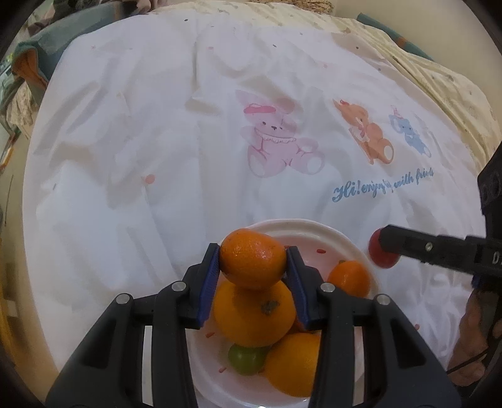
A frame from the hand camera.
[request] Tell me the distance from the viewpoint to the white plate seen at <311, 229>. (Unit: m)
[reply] 0.177
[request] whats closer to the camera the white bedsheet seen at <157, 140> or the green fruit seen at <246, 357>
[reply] green fruit
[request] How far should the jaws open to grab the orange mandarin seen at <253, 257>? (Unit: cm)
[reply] 3.9
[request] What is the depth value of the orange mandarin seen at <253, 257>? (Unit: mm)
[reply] 100
